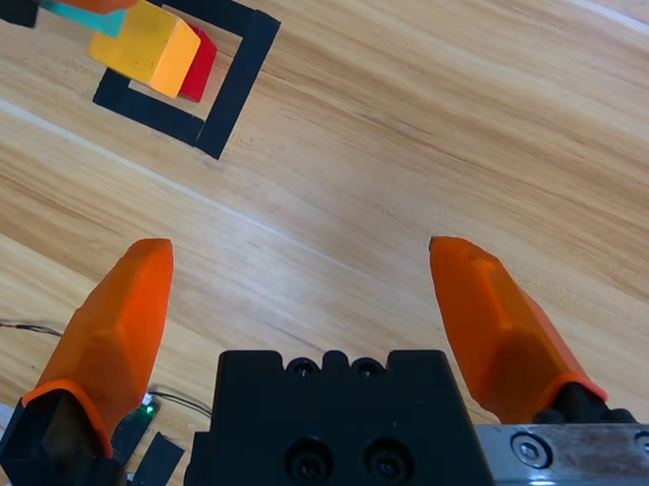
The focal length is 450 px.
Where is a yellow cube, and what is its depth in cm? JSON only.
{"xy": [153, 50], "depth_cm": 23.2}
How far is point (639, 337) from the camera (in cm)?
29.2
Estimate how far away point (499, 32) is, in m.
0.288
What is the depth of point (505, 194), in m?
0.295
